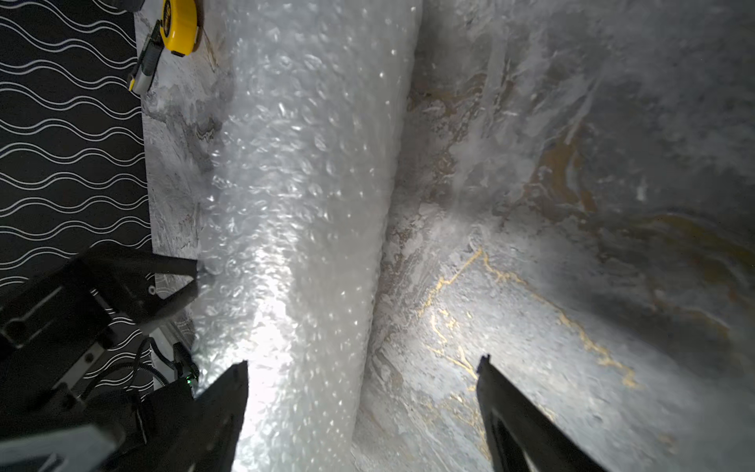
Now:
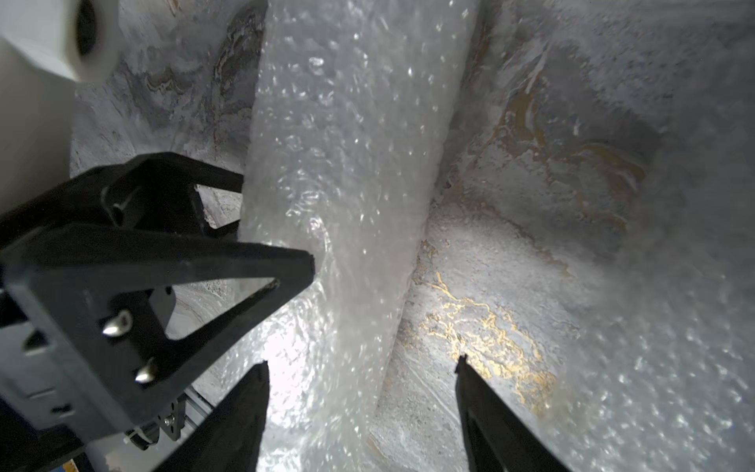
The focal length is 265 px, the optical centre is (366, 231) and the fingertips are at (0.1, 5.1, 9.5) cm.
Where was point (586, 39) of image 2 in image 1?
[653, 72]
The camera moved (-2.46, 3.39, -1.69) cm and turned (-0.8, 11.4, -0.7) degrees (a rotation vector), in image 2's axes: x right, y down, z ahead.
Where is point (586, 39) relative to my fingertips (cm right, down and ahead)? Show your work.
Match in image 1: (653, 72)
Lens distortion: small
Corrected for the turn = (653, 72) rotated by (0.8, -11.4, 0.7) degrees = (561, 96)
Disparity in y = 96 − 39 = 57 px
Pixels from centre = 96 − 231 = -135 px
Depth = (focal length × move down − pixels from centre × move ahead) ÷ disparity = (265 × 3.39 − (-135) × (-1.69)) ÷ 57 = (898.35 − 228.15) ÷ 57 = 670.2 ÷ 57 = 11.8 cm
Right of the camera ≈ 9.9 cm
Down from the camera ≈ -8.0 cm
Offset = (right, down, depth) − fingertips = (9.9, -8.0, 11.8) − (0.1, 5.1, 9.5) = (9.8, -13.1, 2.3) cm
Would closing now pinch that exact spot? no
